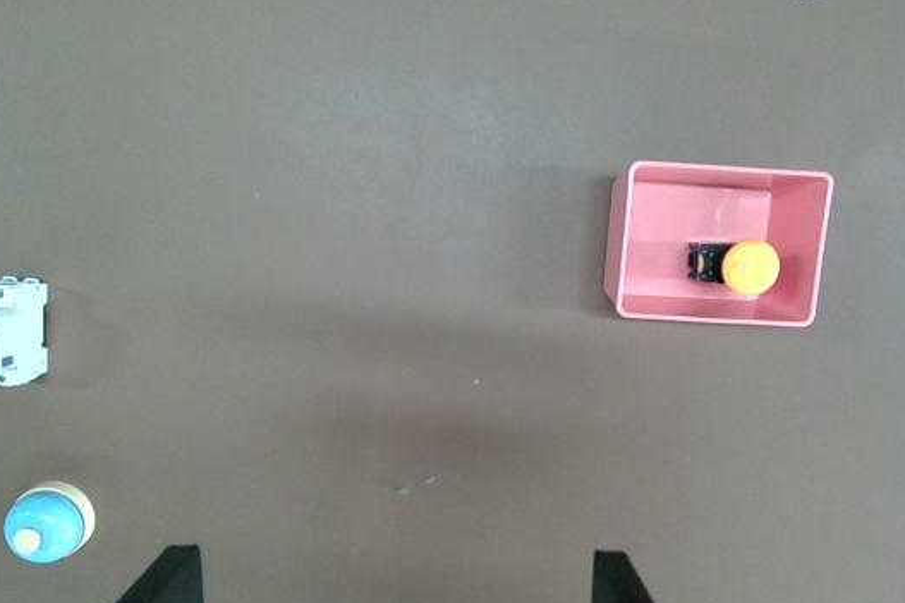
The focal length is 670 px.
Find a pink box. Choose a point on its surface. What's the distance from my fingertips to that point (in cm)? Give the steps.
Where the fingertips would meet: pixel (403, 567), depth ≈ 16.4 cm
Pink box: pixel (624, 248), depth ≈ 46.7 cm
Ahead = object depth − fingertip depth = 46.7 − 16.4 = 30.3 cm
Right of the fingertips ≈ 13.5 cm
Down from the fingertips ≈ -11.4 cm
Distance = √(ahead² + right² + down²) = √(30.3² + 13.5² + (-11.4)²) = 35.1 cm
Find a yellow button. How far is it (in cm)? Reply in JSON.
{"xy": [747, 267], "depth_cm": 45.7}
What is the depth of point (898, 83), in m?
0.518
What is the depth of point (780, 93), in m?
0.518
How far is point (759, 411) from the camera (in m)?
0.561
